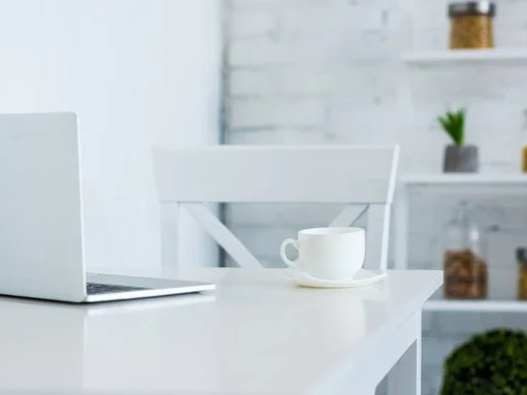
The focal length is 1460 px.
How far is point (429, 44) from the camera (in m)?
4.185
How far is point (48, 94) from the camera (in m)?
2.952
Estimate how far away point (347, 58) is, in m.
4.246
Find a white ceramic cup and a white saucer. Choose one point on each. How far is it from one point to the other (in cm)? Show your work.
White ceramic cup: at (328, 252), depth: about 210.6 cm
White saucer: at (334, 284), depth: about 207.6 cm
Difference in the image plane: about 4.5 cm
Depth difference = 210.6 - 207.6 = 3.0 cm
Straight-line distance = sqrt(difference in the image plane^2 + depth difference^2) = sqrt(4.5^2 + 3.0^2) = 5.4 cm
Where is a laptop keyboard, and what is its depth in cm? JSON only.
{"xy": [109, 289], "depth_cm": 200.5}
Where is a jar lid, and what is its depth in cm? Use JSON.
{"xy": [471, 8], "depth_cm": 393.2}
